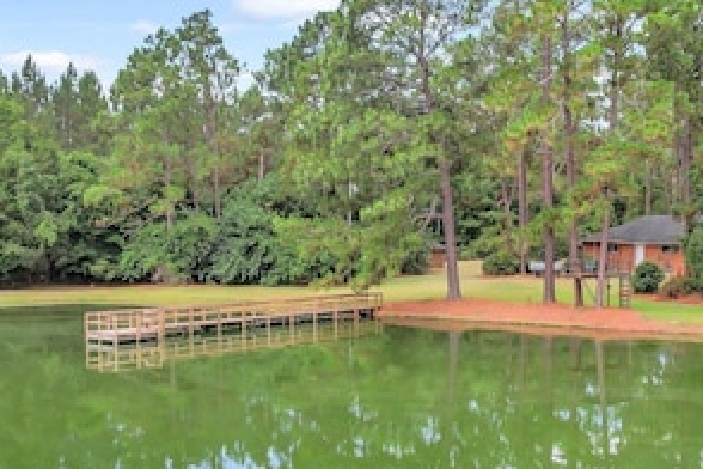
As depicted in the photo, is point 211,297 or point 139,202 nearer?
point 211,297

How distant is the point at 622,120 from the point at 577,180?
9.69 feet

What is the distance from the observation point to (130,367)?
1032 inches

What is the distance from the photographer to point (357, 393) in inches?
872

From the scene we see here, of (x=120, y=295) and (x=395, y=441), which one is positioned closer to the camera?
(x=395, y=441)

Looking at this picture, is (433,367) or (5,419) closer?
(5,419)

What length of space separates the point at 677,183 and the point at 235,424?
36.5 meters

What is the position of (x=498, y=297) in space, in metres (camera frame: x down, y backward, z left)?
(2.51, -38.81, -5.84)

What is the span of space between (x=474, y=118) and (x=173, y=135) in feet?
68.7

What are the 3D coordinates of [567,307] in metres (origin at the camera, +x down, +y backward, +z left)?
(2.54, -34.04, -7.58)

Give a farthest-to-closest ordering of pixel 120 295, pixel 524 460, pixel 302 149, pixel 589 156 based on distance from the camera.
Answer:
pixel 120 295, pixel 302 149, pixel 589 156, pixel 524 460

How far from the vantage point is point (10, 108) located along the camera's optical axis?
199ft

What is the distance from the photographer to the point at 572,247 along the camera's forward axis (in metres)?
34.4

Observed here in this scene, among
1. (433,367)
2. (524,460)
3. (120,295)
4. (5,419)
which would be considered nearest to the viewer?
(524,460)

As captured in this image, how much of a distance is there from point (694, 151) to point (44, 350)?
2823cm

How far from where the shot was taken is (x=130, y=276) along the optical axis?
4969cm

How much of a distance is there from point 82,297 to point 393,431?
30.6 m

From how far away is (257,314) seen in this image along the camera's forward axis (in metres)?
33.8

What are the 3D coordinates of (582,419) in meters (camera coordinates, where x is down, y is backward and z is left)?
(3.58, -18.65, -4.46)

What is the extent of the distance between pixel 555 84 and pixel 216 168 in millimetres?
23406

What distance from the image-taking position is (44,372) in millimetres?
25716

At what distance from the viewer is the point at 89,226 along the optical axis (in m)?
50.9

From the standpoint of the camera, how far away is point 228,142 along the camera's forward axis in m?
53.4
